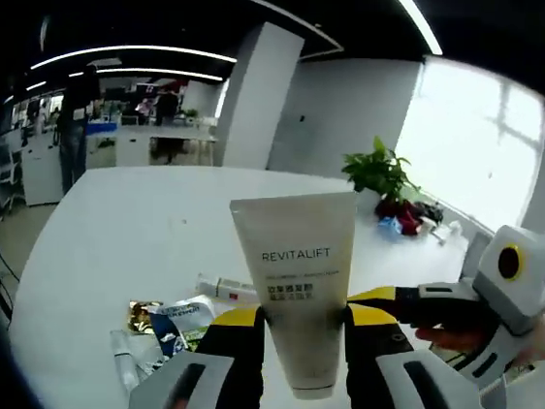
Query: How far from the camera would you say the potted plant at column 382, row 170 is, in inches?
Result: That's 34.9 inches.
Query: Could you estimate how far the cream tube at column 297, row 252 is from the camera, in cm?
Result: The depth is 9.3 centimeters.
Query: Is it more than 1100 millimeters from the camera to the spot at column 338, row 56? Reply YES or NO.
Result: YES
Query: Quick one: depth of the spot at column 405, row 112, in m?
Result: Looks like 1.882 meters.
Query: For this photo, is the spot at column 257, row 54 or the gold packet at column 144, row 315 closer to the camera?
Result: The gold packet at column 144, row 315 is in front.
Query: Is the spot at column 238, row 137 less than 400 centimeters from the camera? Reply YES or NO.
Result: YES
